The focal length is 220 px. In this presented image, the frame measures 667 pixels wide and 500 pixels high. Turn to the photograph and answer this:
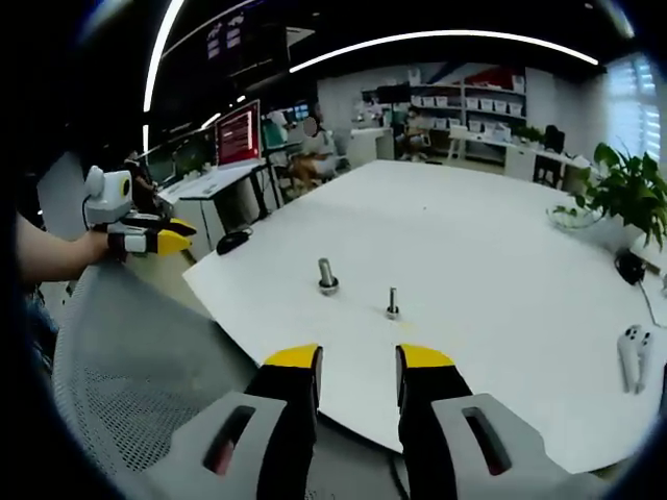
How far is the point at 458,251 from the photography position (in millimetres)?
448

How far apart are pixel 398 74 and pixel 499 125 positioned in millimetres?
2725

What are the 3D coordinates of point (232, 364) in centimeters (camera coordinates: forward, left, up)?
(28.5, 18.7, -18.5)

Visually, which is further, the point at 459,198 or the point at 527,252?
the point at 459,198

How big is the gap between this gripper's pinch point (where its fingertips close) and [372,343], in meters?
0.192

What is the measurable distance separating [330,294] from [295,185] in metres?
2.608

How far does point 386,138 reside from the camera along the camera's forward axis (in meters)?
3.751

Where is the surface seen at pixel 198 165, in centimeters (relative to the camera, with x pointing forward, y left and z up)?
(284.2, 249.5, 140.5)

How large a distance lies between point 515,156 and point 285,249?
2.894 metres

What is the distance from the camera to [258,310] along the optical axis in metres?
0.380

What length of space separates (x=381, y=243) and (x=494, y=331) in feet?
1.043

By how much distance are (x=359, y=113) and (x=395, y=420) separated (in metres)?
6.105

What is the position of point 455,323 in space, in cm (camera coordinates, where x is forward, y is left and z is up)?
(30.3, -16.8, -11.6)

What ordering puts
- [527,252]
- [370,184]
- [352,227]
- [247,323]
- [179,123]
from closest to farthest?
[247,323], [527,252], [352,227], [370,184], [179,123]

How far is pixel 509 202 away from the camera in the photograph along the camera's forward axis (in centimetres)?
63.1

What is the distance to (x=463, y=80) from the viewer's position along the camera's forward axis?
11.062 feet

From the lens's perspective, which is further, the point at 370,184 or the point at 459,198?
the point at 370,184

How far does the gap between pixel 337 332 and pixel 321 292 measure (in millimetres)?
100

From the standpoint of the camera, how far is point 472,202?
649mm

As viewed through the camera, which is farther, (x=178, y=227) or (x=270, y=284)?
(x=270, y=284)

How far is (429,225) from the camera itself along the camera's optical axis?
55.3 centimetres

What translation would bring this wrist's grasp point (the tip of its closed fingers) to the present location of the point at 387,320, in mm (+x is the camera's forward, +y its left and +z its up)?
(204, -49, -56)

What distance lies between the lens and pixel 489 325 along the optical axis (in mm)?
283

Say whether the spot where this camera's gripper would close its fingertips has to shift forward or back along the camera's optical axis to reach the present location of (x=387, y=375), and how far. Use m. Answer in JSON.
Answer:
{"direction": "forward", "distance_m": 0.127}

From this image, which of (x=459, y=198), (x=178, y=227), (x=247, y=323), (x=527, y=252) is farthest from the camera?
(x=459, y=198)

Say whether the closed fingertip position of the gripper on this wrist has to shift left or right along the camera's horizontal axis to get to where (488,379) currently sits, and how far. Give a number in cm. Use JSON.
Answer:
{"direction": "right", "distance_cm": 17.5}

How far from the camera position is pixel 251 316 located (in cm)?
37.0
